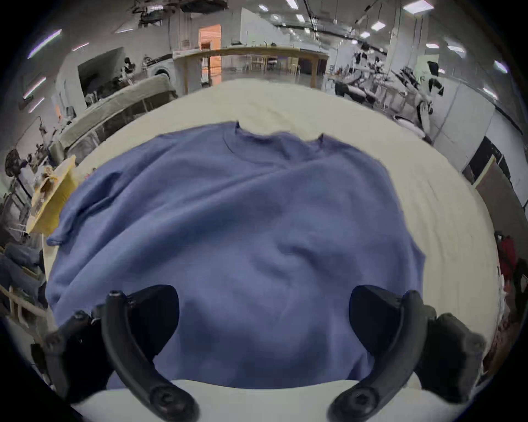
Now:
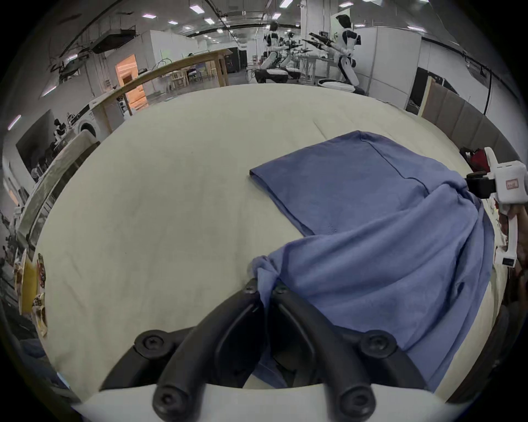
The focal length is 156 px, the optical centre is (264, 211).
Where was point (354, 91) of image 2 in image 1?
[424, 137]
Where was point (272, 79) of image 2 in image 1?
[350, 95]
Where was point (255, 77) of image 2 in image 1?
[335, 89]
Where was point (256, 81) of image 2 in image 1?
[334, 92]
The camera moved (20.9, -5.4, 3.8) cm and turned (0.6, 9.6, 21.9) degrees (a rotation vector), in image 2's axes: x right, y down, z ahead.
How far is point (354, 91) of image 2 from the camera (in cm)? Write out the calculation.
Same point in image 1: (424, 137)
Lens distortion: too large to triangulate
Estimated depth ≈ 156.0 cm
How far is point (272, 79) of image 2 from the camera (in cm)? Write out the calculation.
Same point in image 1: (350, 95)
Lens distortion: too large to triangulate
Estimated depth ≈ 254.5 cm
